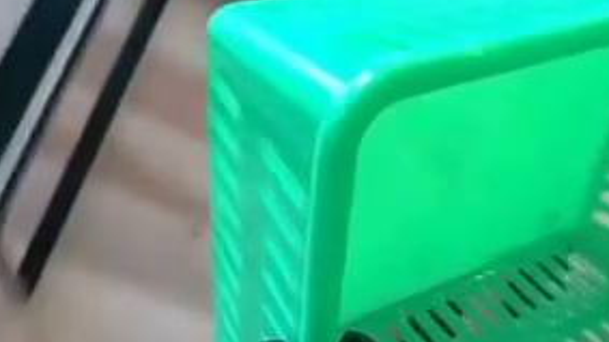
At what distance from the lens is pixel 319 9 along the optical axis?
11.3 cm

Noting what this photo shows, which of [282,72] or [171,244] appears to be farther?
[171,244]

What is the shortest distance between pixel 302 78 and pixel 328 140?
0.010 m

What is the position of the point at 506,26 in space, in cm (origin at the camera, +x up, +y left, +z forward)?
(1.8, -2.6, 9.6)

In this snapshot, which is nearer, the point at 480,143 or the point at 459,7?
the point at 459,7

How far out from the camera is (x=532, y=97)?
178 mm

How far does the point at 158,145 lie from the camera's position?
0.378 meters

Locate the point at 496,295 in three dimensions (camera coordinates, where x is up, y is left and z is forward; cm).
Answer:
(-3.4, -5.1, 18.9)

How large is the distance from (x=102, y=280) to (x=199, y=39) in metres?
0.152

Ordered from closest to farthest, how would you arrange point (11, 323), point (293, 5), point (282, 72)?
point (282, 72), point (293, 5), point (11, 323)

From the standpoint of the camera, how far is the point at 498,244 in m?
0.195

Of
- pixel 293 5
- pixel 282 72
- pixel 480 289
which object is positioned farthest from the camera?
pixel 480 289

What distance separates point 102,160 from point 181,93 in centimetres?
6.1

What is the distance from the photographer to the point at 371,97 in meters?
0.081

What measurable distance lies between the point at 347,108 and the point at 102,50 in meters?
0.331

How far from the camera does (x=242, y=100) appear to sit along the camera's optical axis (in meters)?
0.105

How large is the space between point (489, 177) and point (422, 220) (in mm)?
21

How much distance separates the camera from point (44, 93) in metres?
0.178

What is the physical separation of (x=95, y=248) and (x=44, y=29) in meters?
0.188

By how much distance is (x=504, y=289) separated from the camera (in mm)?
192

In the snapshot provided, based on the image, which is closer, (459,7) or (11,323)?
(459,7)

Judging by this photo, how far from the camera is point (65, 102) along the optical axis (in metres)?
0.366

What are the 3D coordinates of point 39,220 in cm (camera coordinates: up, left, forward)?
(-2.5, 13.4, 34.0)
